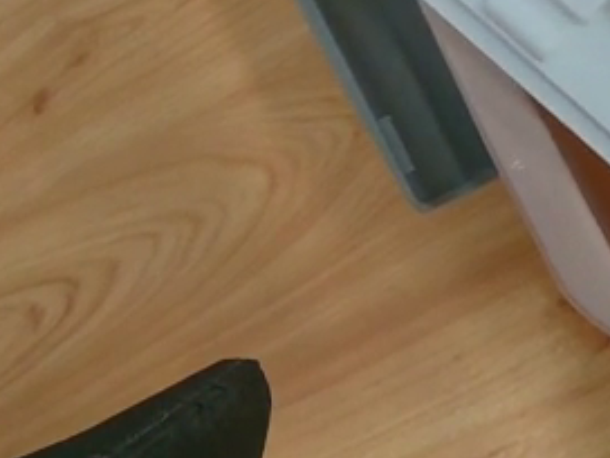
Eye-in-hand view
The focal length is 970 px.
Camera distance of point (274, 284)? A rough figure will do. Tell me briefly.
=> About 361 mm from the camera.
For this image, determine the depth of point (400, 281). A rough figure will do. Tell me briefly.
=> That's 347 mm.
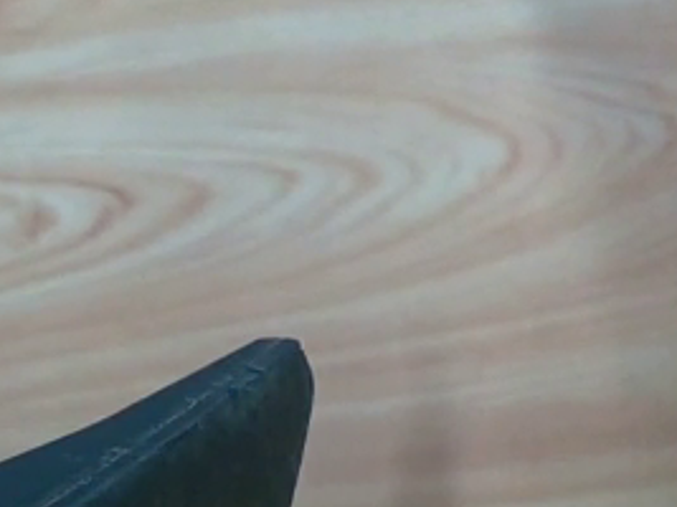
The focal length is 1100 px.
Camera distance of point (647, 498)? A rough figure will do. Tell me briefly.
=> About 196 mm from the camera.
For this image, determine the depth of point (36, 130). A rough figure will do. Tell me briefly.
=> That's 272 mm.
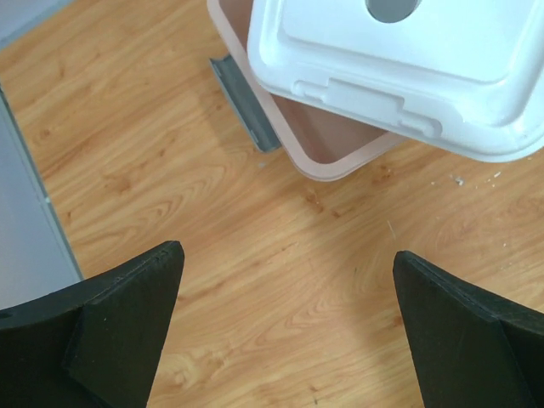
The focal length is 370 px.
Camera distance of point (501, 262)? A rough figure will do. Tell me briefly.
=> About 393 mm from the camera.
For this image, determine the depth of point (386, 53). A rough figure will do. Tell me briefly.
=> That's 223 mm.
